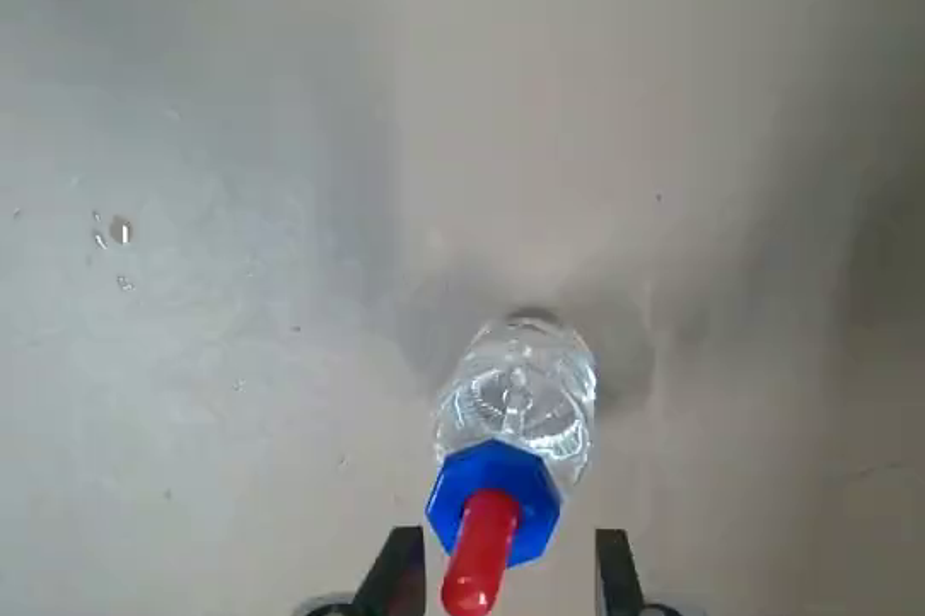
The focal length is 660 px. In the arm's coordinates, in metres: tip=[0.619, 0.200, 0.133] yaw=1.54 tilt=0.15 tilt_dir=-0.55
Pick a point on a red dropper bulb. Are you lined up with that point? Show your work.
Red dropper bulb: pixel (490, 512)
Going straight down, the gripper lands at: (516, 540)
Gap right in the picture ≈ -0.007 m
Gap up in the picture ≈ 0.004 m
Picture right, in the arm's axes = (cos(yaw), sin(yaw)) = (cos(1.54), sin(1.54)) = (0.031, 1.000)
Picture up, in the arm's axes = (-sin(yaw), cos(yaw)) = (-1.000, 0.031)
Move = gap right × picture right + gap up × picture up = -0.007 × (0.031, 1.000) + 0.004 × (-1.000, 0.031) = (-0.004, -0.007) m
Goal = tip + move = (0.619, 0.200) + (-0.004, -0.007) = (0.615, 0.193) m
Length of the move = √((-0.004)² + (-0.007)²) = 0.008 m
Lined up (within 0.02 m)? 0.008 < 0.02, so yes
